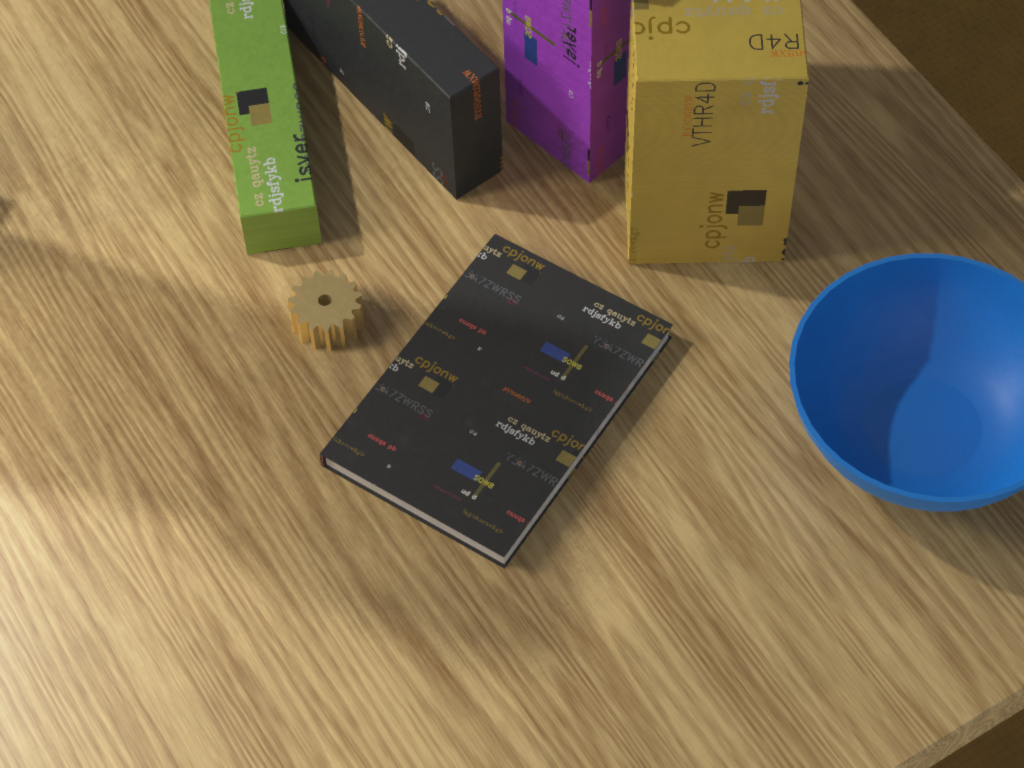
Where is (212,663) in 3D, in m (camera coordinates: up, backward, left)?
(-0.147, -1.216, 0.157)

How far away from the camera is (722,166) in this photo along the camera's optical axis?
127.2cm

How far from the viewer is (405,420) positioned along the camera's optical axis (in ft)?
4.195

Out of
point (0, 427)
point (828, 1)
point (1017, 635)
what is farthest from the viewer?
point (828, 1)

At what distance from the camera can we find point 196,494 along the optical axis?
1272 millimetres

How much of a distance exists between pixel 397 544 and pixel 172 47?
15.16 inches

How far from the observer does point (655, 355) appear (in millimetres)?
1314

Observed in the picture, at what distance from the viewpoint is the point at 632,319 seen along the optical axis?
1.312 metres

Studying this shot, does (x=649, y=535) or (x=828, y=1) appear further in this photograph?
(x=828, y=1)

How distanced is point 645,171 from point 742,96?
0.262ft

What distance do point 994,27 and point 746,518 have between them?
5.013ft

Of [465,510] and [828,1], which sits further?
[828,1]

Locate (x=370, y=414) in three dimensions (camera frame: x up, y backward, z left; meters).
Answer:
(-0.017, -1.281, 0.078)

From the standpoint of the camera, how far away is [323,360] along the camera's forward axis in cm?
131.7

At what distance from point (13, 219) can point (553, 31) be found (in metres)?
0.344

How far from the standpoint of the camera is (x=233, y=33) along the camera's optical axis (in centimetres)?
140.1

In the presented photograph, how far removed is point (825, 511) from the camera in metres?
1.258

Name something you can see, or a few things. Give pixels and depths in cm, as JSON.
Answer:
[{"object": "box", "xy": [264, 125], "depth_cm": 136.2}, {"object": "gear", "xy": [326, 310], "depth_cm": 131.1}]
